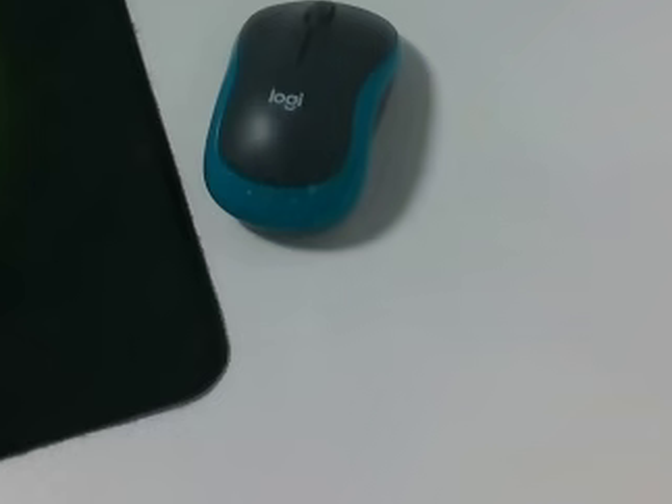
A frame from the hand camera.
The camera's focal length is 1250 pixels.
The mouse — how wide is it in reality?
0.052m
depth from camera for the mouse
0.406m
